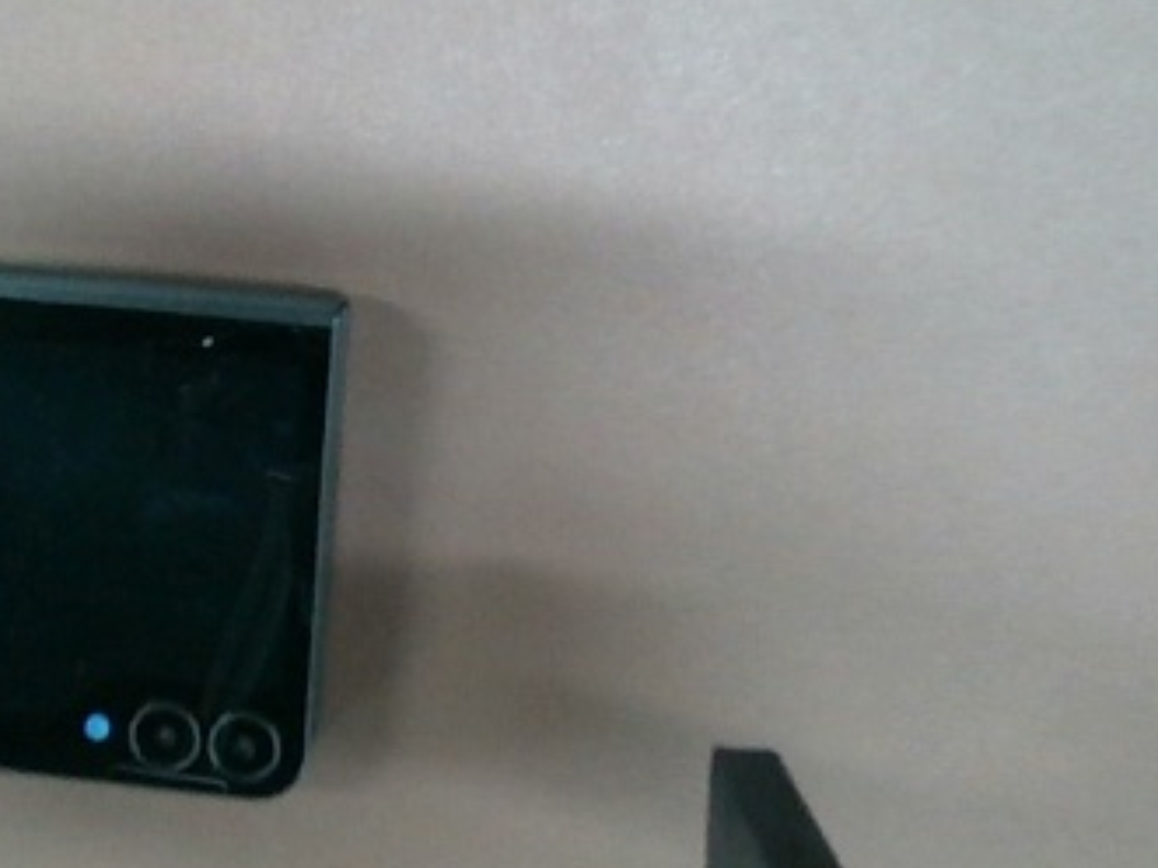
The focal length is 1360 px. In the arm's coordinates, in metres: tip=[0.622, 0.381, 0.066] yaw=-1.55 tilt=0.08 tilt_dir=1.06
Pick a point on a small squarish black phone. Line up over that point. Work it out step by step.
Small squarish black phone: pixel (120, 533)
Going straight down, the gripper lands at: (374, 598)
Offset right in the picture: about -0.039 m
Offset up in the picture: about 0.016 m
Picture right, in the arm's axes = (cos(yaw), sin(yaw)) = (cos(-1.55), sin(-1.55)) = (0.021, -1.000)
Picture up, in the arm's axes = (-sin(yaw), cos(yaw)) = (1.000, 0.021)
Move = offset right * picture right + offset up * picture up = -0.039 * (0.021, -1.000) + 0.016 * (1.000, 0.021) = (0.015, 0.039) m
New position = tip + move = (0.622, 0.381) + (0.015, 0.039) = (0.637, 0.420) m
Length of the move = sqrt(0.015^2 + 0.039^2) = 0.042 m
Lined up to begin with (within 0.02 m)? 0.042 >= 0.02, so no
